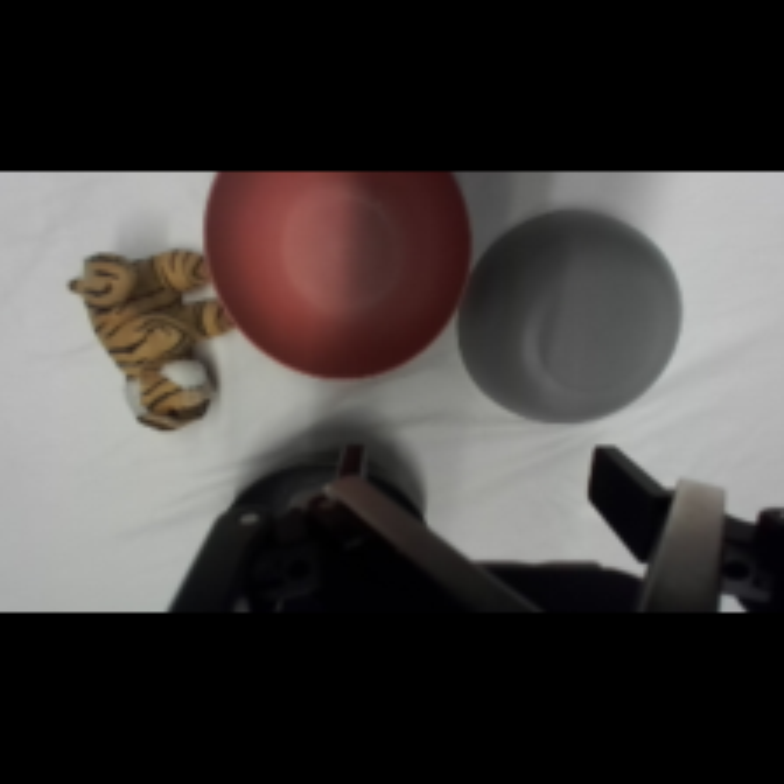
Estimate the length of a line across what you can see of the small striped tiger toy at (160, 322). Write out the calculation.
Real size ≈ 11.5 cm
Endpoints: (129, 260), (204, 406)
Size in pixels = √((204 - 129)² + (406 - 260)²) = 164 px
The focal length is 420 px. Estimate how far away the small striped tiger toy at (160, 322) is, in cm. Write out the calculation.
Distance from the camera = focal length × real size / size in pixels = 420 × 11.5 / 164 = 29.5 cm
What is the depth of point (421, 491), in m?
0.40
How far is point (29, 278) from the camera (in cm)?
32.6
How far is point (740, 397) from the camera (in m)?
0.38
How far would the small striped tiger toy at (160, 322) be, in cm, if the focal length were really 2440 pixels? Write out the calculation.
Distance from the camera = focal length × real size / size in pixels = 2440 × 11.5 / 164 = 171.1 cm
